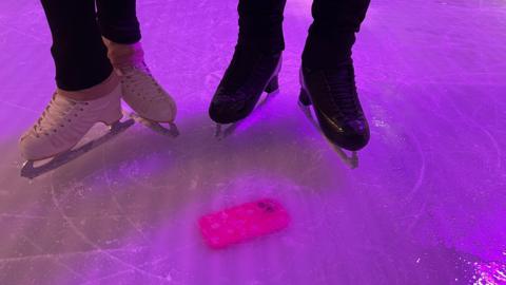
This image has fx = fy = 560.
### Tell me if the black ice skate at column 335, row 107 would slide into a 0.05 m opening without touching the sides. (Y/N)
N

### Sanity check: how long is the pink phone case at column 242, row 223 really?
0.153 m

### what is distance between the skate blade at column 73, row 153 and the white skate boot at column 72, row 126
0.069 m

